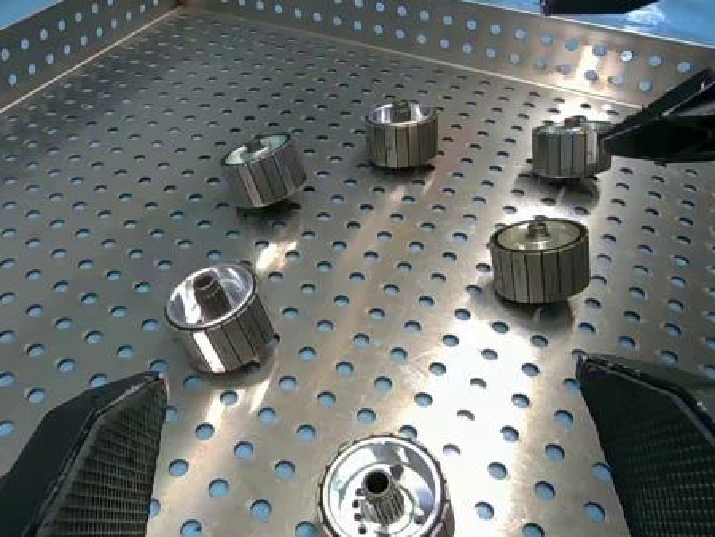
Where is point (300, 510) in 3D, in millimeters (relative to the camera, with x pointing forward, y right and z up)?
(191, -18, -76)

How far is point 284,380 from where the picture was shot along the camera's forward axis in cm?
23.0

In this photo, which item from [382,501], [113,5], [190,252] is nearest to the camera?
[382,501]

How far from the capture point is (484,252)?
283 millimetres

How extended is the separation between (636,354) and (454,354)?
2.78 inches

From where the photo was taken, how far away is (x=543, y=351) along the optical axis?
24.5 cm

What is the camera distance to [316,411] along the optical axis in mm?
218

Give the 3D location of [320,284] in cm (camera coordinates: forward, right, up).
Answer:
(26.5, -1.6, -0.7)

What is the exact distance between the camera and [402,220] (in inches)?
11.74

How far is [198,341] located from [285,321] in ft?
0.146

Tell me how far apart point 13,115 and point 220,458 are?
26.0cm

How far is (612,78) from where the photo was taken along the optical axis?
1.258ft

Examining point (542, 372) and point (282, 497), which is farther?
point (542, 372)

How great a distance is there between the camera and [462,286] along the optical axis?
268 mm

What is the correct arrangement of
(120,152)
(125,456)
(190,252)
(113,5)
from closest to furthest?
(125,456) → (190,252) → (120,152) → (113,5)

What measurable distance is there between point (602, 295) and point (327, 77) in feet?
0.720

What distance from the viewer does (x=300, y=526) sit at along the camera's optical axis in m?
0.188

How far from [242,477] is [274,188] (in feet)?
0.439

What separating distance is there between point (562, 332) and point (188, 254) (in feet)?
0.528

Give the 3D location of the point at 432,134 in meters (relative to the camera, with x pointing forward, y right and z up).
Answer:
(0.320, 0.037, 0.067)

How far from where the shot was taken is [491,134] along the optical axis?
35.6cm

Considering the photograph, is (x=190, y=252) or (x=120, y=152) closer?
(x=190, y=252)
